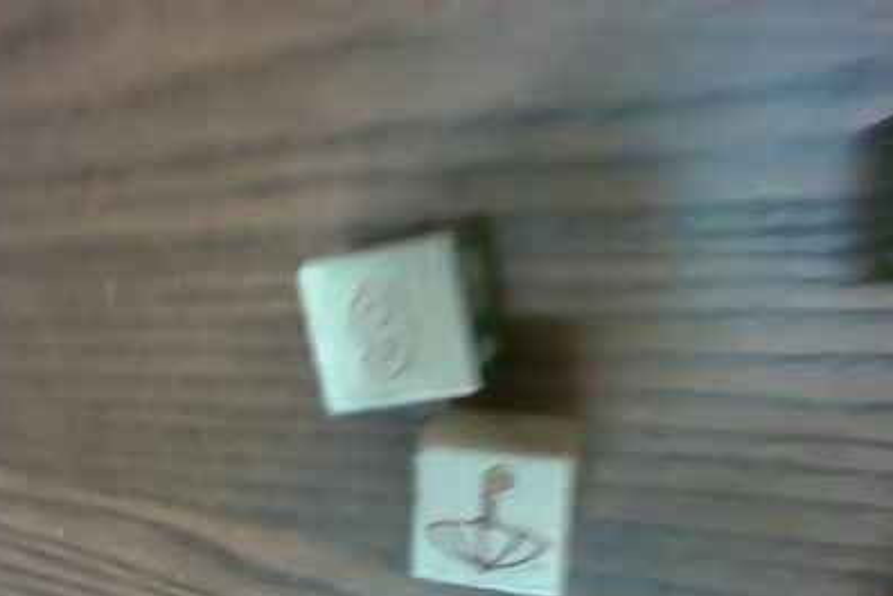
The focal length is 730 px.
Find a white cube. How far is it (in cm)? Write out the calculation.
Location: (494, 454)
Endpoints: (415, 493), (572, 508)
Span in pixels = √((572 - 415)² + (508 - 493)²) = 158 px
True span ≈ 3.1 cm
Depth = focal length × true span / span in pixels = 730 × 3.1 / 158 = 14.3 cm
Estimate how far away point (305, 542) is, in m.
0.191
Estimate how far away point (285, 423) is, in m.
0.185
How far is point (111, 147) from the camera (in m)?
0.181
